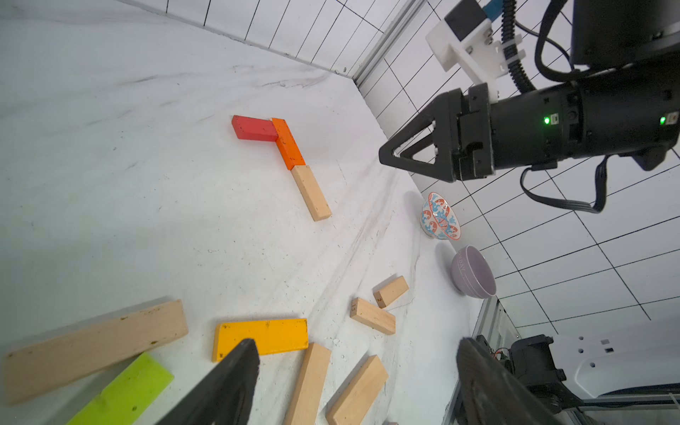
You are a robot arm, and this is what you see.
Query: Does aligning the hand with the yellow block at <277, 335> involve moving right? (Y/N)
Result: N
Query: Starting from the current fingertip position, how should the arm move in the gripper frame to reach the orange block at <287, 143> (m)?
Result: 0.104 meters left, 0.007 meters up and 0.331 meters forward, gripper frame.
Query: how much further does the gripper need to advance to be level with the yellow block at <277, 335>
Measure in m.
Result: Roughly 0.104 meters ahead of the tips.
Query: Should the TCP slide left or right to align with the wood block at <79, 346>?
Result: I'd say left.
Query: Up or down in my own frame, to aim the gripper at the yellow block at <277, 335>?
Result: To aim directly at the yellow block at <277, 335>, the end effector must shift, in its own frame, down.
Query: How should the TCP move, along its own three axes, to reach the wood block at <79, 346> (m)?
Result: The TCP reaches the wood block at <79, 346> after a tool-frame translation of 0.185 meters left, 0.060 meters down and 0.045 meters forward.
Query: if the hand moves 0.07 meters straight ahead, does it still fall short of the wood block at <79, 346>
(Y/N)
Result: N
